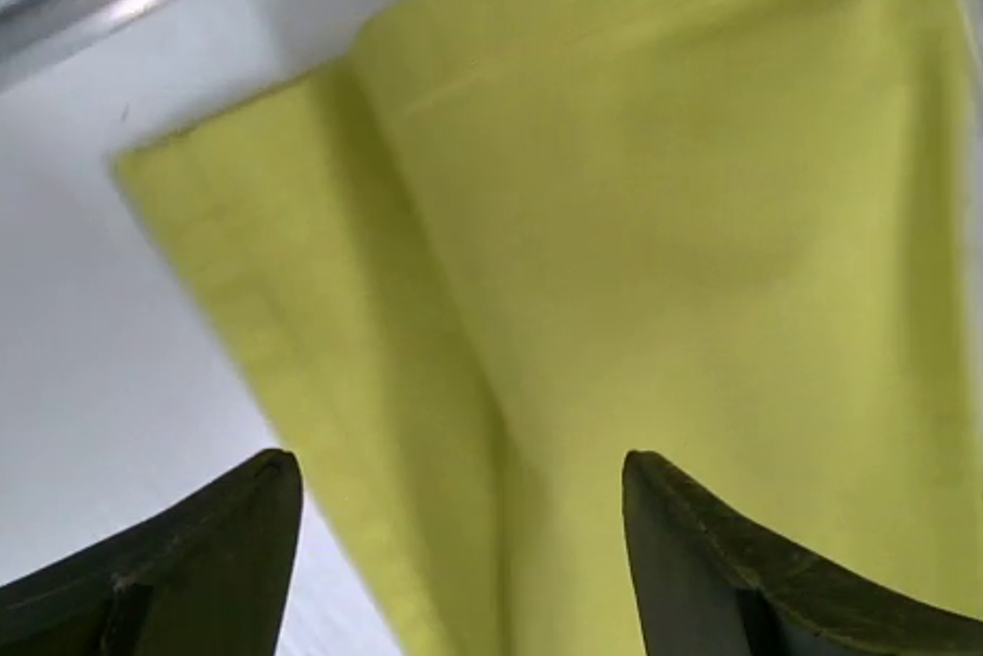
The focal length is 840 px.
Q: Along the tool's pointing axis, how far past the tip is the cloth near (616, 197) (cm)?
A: Moving straight along its axis, the tool tip reaches the level of the cloth near (616, 197) after 10.0 cm.
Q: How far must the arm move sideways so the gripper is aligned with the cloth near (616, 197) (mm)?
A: The left/right gap between the gripper fingers and the cloth near (616, 197) measures 40 mm right.
